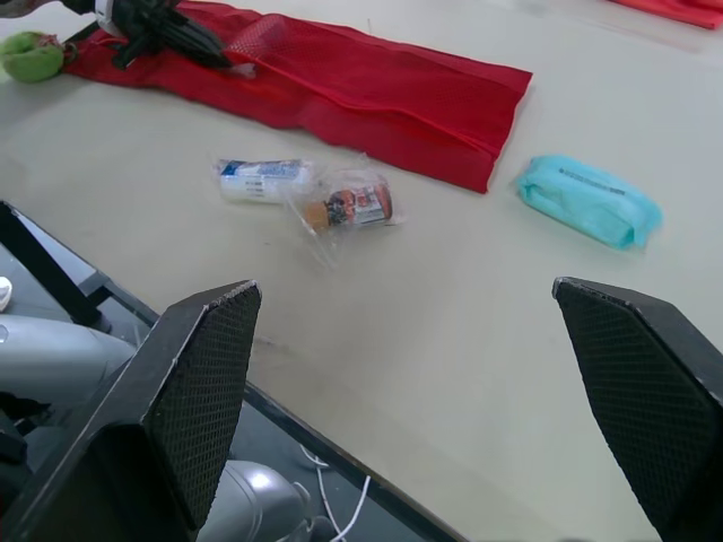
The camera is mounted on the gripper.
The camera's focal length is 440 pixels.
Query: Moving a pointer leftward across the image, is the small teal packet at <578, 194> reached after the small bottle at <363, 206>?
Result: no
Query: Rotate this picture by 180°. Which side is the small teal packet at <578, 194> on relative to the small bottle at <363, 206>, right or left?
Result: left
